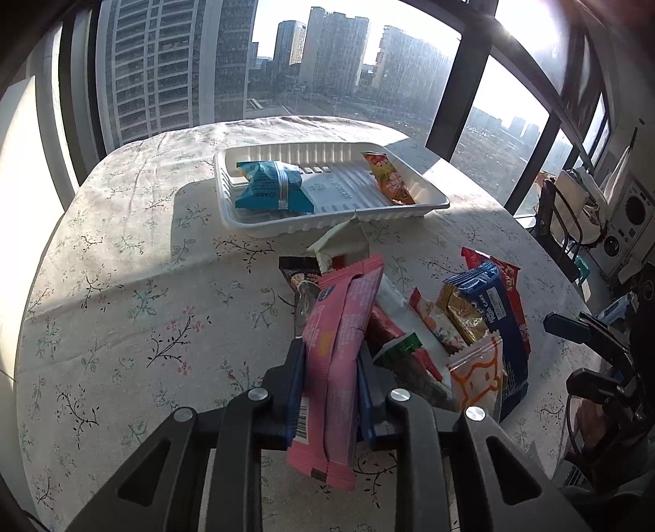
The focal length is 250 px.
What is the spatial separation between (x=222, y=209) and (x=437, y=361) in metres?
0.212

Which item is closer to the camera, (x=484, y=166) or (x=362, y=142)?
(x=362, y=142)

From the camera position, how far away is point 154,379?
13.2cm

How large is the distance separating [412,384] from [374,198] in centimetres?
25.6

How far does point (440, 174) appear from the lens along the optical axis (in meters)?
0.439

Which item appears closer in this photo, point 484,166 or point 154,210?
point 154,210

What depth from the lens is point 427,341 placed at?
0.501 ft

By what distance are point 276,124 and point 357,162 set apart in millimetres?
246

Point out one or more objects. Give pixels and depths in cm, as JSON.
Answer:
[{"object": "white plastic tray", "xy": [426, 190], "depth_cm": 31.8}, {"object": "floral cloth", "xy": [143, 287], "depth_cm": 17.5}, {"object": "teal packet", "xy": [272, 186], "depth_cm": 24.4}, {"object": "orange packet", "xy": [389, 177], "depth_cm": 32.1}, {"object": "long pink snack packet", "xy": [341, 348], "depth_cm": 10.5}]

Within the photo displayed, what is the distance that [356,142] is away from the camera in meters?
0.376

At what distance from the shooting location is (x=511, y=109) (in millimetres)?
770

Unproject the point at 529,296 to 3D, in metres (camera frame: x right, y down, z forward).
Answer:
(0.264, 0.018, 0.253)

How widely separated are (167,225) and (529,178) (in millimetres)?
2018

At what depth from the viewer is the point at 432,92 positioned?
25.18 inches

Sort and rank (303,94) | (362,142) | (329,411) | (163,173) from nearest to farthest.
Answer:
(329,411)
(163,173)
(362,142)
(303,94)

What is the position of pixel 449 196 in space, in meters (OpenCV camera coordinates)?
(0.205, -0.146, 0.374)

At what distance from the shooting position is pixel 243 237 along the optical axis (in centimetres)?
23.0

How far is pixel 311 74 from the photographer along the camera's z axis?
0.494m
